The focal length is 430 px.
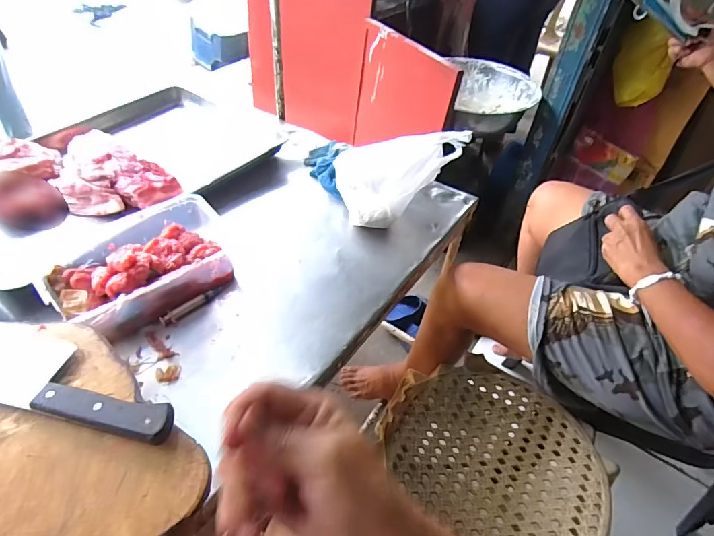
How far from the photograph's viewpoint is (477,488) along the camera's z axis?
2.454 feet

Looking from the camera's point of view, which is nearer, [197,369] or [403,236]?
[197,369]

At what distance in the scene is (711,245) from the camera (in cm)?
60.7

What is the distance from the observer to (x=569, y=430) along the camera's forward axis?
0.80 meters

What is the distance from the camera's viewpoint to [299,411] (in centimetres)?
25.6

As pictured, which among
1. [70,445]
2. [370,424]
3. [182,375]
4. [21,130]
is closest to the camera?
[70,445]

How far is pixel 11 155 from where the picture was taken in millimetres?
761

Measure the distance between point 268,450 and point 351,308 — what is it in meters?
0.43

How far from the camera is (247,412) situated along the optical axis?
237 millimetres

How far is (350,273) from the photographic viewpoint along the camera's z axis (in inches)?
28.28

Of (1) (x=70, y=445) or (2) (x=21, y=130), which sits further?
(2) (x=21, y=130)

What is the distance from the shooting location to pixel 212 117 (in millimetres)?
1019

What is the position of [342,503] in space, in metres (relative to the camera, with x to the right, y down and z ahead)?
(-0.008, 0.126, 0.232)

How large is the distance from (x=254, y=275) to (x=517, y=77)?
50.67 inches

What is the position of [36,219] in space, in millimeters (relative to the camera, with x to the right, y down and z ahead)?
(-546, -83, 739)

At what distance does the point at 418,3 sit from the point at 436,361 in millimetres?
1370

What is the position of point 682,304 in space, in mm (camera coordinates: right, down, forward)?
(424, 48, 564)

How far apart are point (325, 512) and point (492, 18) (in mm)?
2092

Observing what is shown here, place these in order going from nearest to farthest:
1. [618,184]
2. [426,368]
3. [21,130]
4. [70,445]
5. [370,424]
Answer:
1. [70,445]
2. [426,368]
3. [370,424]
4. [618,184]
5. [21,130]

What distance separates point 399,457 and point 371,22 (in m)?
1.31

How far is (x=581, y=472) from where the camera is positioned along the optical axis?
74.9cm

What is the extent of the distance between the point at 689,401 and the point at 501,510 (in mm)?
331
